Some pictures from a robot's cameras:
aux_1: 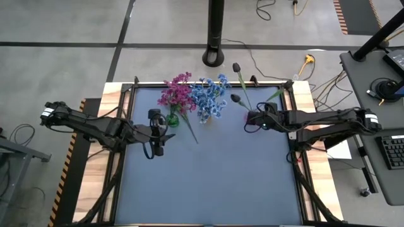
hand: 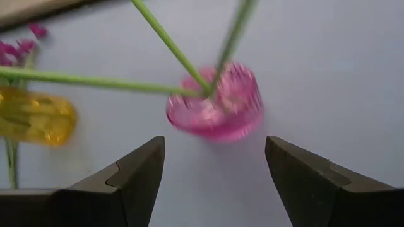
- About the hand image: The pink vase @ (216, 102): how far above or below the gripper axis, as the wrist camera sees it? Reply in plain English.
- 13 mm up in the wrist view.
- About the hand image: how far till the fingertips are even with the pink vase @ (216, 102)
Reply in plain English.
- 33 mm from the fingertips.
